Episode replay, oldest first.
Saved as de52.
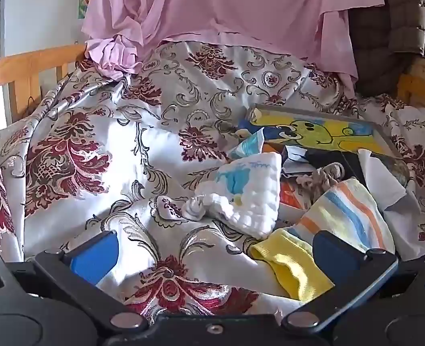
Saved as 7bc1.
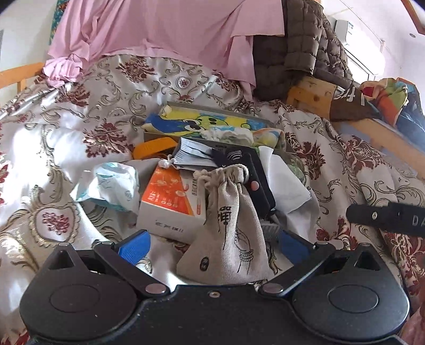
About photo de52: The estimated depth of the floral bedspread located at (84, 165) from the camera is 376 millimetres.
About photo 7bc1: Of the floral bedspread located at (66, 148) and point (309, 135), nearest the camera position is the floral bedspread located at (66, 148).
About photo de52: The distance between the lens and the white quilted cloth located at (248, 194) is 364 millimetres.
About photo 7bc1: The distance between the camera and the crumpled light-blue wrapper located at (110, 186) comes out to 210 millimetres.
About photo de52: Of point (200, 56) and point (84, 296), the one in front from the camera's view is point (84, 296).
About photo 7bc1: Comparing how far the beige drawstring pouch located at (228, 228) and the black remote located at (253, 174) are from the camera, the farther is the black remote.
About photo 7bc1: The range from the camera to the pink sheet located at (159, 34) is 848 millimetres.
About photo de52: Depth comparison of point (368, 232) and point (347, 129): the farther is point (347, 129).
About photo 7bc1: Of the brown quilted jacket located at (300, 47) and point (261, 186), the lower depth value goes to point (261, 186).
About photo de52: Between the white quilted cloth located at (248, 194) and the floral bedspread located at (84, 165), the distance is 219 millimetres.
